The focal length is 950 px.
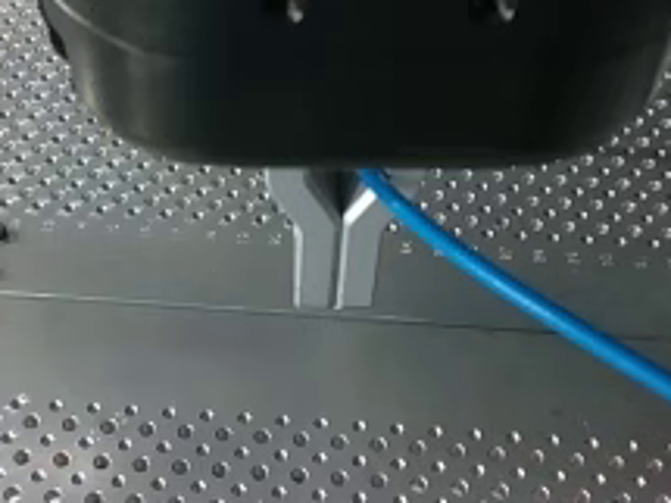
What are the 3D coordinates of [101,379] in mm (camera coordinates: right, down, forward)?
(-126, 69, 503)

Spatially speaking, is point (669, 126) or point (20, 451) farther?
point (669, 126)

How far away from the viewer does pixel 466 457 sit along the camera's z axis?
49.3 cm

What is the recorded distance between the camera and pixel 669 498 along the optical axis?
0.494m

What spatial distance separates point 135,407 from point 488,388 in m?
0.189

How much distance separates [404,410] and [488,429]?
0.044m

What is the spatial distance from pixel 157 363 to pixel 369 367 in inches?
4.57

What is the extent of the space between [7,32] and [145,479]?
378 millimetres

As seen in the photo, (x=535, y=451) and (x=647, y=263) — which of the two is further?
(x=647, y=263)

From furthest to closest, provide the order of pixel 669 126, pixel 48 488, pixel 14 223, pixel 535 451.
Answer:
pixel 669 126 > pixel 14 223 > pixel 535 451 > pixel 48 488

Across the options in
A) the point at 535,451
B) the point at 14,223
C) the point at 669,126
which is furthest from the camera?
the point at 669,126

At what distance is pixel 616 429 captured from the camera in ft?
1.684

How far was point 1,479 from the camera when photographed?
462mm

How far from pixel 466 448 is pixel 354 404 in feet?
0.202

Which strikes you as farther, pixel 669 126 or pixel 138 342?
pixel 669 126

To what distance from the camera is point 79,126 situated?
62.6 cm

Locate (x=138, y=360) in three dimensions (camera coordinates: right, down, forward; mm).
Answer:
(-107, 60, 513)

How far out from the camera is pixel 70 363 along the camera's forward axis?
20.00 inches

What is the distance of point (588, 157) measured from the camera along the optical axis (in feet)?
2.105

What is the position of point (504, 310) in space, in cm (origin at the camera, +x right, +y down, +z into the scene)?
(9.7, 3.4, 55.5)

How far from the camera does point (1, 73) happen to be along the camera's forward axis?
654 mm

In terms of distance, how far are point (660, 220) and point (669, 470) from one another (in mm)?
172

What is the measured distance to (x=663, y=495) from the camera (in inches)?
19.43
